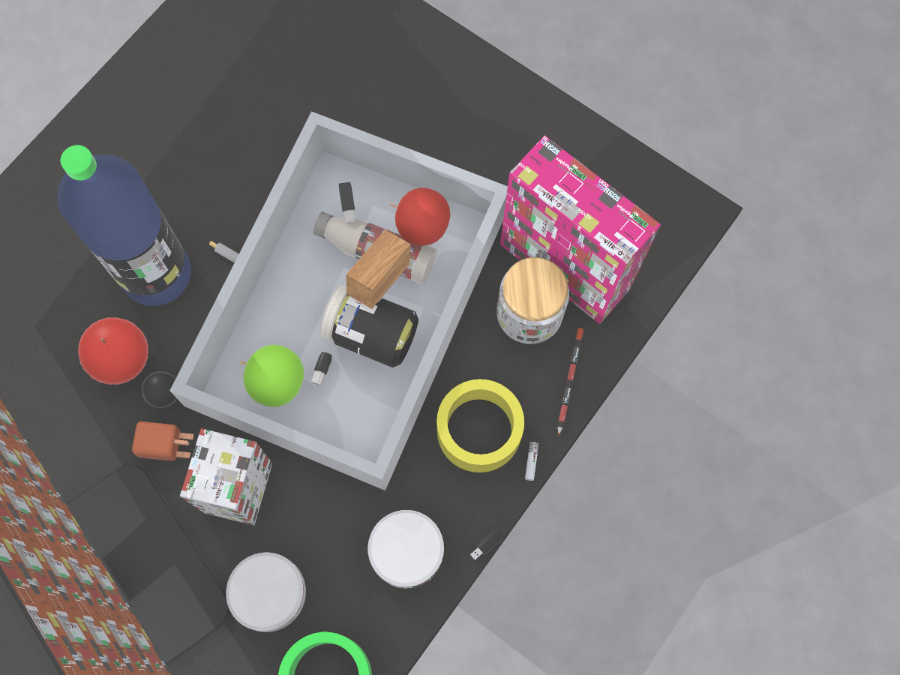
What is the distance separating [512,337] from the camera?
133.5cm

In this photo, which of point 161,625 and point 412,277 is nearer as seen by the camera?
point 161,625

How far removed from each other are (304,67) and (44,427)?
56.1 centimetres

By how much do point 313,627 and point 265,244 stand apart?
0.451 meters

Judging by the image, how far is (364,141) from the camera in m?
1.341

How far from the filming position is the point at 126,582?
1.249 m

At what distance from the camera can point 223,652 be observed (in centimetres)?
123.7

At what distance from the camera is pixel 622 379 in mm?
1968

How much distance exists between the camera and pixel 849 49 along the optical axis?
7.113ft

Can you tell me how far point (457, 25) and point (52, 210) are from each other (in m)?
0.574

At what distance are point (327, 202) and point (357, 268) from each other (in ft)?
0.561

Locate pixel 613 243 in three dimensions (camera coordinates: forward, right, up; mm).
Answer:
(1163, 171, 98)

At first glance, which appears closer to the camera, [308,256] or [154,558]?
[154,558]

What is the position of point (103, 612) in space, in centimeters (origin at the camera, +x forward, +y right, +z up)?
(104.9, -32.7, -25.9)

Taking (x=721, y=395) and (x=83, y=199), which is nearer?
(x=83, y=199)

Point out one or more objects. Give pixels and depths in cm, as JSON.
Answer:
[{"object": "battery", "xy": [532, 461], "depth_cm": 129.2}, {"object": "bottle", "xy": [122, 226], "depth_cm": 113.9}]

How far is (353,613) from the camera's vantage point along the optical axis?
4.104ft

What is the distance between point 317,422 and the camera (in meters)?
1.312
